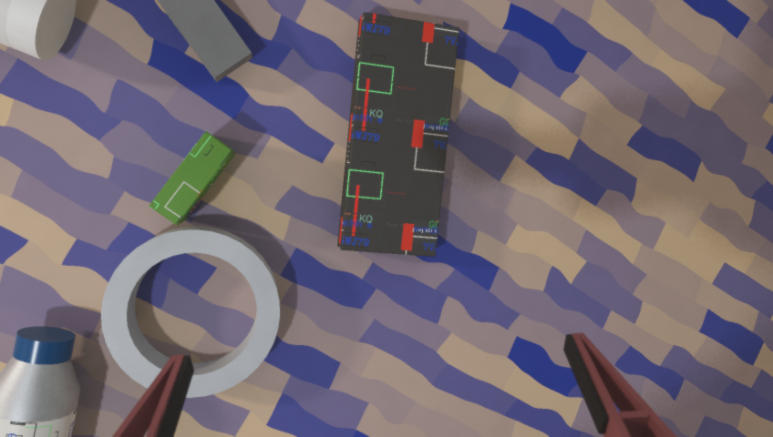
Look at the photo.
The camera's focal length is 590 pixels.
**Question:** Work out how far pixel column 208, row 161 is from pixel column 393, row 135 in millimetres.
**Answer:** Approximately 116 millimetres.

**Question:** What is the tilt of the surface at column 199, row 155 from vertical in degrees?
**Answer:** Approximately 90 degrees.

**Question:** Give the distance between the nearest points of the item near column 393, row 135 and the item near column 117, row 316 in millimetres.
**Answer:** Approximately 47 millimetres.

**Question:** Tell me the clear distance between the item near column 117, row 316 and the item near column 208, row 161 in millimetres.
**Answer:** Approximately 4 millimetres.

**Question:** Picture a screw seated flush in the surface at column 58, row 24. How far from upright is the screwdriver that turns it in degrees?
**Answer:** Approximately 90 degrees.

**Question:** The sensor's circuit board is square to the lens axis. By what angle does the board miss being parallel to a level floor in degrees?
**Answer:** Approximately 13 degrees.

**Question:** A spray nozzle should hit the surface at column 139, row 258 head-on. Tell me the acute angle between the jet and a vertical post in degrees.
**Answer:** Approximately 0 degrees.

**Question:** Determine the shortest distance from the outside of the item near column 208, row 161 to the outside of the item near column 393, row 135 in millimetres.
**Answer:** Approximately 71 millimetres.

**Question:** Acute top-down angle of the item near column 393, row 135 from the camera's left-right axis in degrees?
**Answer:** Approximately 84 degrees.

